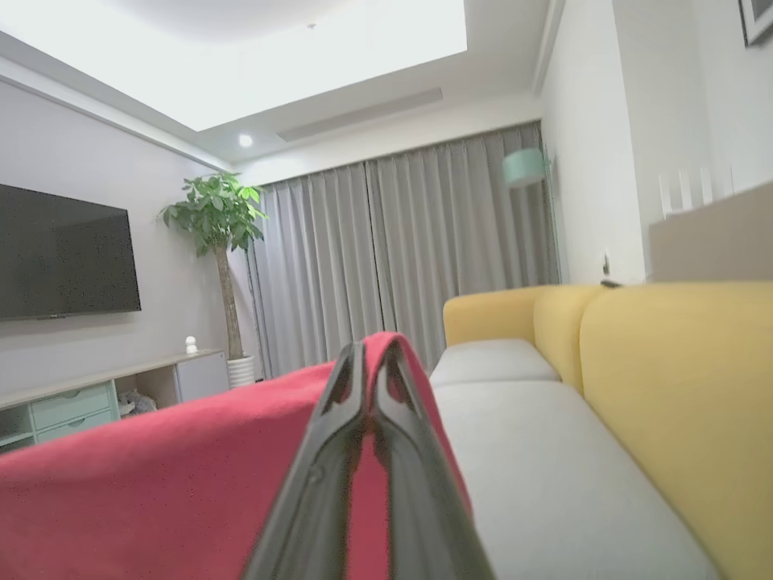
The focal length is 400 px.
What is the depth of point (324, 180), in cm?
390.6
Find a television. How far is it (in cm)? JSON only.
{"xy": [16, 252], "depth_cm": 203.6}
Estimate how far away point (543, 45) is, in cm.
259.9
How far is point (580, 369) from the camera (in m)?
1.423
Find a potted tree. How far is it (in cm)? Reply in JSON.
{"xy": [217, 214], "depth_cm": 319.3}
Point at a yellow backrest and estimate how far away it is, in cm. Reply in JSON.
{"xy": [732, 367], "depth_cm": 51.7}
